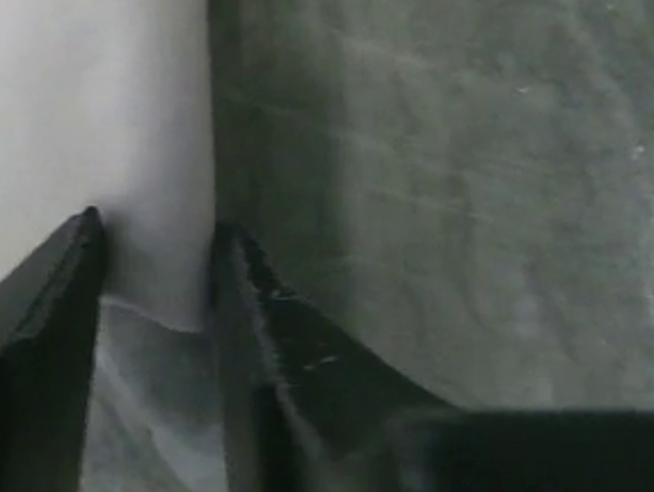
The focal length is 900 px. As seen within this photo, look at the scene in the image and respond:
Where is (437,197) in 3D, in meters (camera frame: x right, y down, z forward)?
(0.018, -0.008, 0.150)

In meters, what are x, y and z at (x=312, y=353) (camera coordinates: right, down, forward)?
(-0.002, 0.011, 0.094)

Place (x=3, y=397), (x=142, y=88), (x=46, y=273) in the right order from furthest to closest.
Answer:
(x=142, y=88), (x=46, y=273), (x=3, y=397)

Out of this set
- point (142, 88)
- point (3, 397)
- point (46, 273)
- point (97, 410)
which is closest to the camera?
point (3, 397)

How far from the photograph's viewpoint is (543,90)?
0.477 feet

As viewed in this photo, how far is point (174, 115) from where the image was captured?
0.468 ft

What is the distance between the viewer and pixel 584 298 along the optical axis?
150 mm

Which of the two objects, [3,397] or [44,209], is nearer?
[3,397]

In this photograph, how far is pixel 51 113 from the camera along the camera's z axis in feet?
0.466

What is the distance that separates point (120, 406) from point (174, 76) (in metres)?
0.061

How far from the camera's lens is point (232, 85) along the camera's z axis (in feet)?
0.495

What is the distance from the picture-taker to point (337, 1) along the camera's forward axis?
0.480ft

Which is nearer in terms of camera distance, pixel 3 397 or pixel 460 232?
pixel 3 397

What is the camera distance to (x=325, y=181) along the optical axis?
152 mm

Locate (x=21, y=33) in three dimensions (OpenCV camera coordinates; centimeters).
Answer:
(-5.0, -3.5, 13.9)

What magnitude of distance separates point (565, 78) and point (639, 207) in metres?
0.023

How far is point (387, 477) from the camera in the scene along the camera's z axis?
0.148 feet

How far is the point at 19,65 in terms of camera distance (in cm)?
14.0

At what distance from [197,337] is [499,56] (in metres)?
0.069

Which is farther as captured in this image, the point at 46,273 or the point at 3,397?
the point at 46,273

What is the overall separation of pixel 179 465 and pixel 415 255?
0.185ft
